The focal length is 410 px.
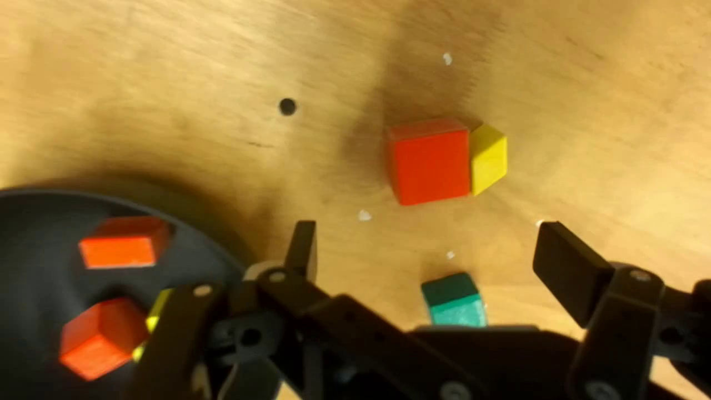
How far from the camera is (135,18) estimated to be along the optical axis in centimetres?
18.9

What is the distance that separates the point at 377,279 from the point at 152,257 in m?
0.132

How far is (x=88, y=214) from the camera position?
224mm

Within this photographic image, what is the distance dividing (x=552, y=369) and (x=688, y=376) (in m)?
0.060

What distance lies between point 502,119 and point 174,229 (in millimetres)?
195

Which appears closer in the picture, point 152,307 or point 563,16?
point 563,16

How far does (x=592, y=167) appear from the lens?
0.245m

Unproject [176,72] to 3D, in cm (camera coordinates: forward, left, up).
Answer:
(20.1, 8.9, 6.4)

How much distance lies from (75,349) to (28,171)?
3.82 inches

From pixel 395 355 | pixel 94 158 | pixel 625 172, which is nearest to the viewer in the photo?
pixel 395 355

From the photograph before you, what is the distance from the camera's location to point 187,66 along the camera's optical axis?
0.656 feet

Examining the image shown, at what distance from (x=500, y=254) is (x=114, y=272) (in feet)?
0.779

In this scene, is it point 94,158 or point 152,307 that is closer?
point 94,158

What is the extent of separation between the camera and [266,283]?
0.110 metres

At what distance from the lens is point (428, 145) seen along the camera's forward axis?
198mm

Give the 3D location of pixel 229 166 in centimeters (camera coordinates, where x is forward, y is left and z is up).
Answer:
(22.3, 7.0, 2.0)

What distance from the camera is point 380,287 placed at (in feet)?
0.875

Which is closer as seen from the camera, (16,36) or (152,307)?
(16,36)

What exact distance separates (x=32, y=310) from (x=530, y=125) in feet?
0.983

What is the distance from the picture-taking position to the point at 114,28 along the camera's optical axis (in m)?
0.190

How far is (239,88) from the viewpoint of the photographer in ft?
0.678

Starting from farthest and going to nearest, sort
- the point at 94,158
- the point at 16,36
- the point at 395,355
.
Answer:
the point at 94,158 → the point at 16,36 → the point at 395,355

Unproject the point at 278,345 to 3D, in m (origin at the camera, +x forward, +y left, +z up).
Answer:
(0.116, 0.022, -0.041)
